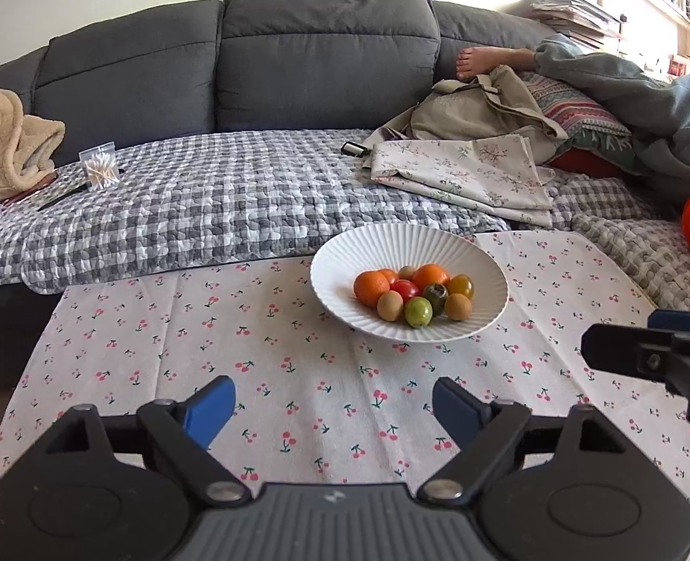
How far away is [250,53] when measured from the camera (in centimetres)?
82.6

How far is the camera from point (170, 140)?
31.82 inches

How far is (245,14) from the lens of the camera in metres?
0.818

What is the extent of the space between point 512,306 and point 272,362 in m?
0.285

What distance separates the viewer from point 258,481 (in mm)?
247

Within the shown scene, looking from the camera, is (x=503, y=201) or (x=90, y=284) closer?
(x=90, y=284)

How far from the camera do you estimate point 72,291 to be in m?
0.423

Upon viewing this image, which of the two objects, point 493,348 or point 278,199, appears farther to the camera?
point 278,199

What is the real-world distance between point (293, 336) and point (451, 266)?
210 millimetres

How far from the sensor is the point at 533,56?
699 millimetres

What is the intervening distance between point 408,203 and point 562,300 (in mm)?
258

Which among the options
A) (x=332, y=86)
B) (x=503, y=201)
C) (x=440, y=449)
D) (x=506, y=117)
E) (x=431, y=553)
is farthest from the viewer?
(x=332, y=86)

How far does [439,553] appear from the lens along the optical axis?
0.142 feet

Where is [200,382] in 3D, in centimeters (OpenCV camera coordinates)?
(-13.6, 9.6, 32.3)

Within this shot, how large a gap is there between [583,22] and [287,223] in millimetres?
1227

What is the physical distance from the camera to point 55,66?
72.4 centimetres

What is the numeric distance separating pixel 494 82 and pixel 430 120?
0.687ft

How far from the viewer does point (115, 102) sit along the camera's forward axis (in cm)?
77.4

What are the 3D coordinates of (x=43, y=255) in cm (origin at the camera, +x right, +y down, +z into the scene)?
(-45.5, -4.3, 42.2)

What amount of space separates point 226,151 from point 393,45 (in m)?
0.532

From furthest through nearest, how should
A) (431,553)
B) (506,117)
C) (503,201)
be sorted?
1. (506,117)
2. (503,201)
3. (431,553)

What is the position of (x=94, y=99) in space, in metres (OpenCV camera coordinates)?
(-0.682, -0.508, 0.758)

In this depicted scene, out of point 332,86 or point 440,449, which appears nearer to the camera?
point 440,449
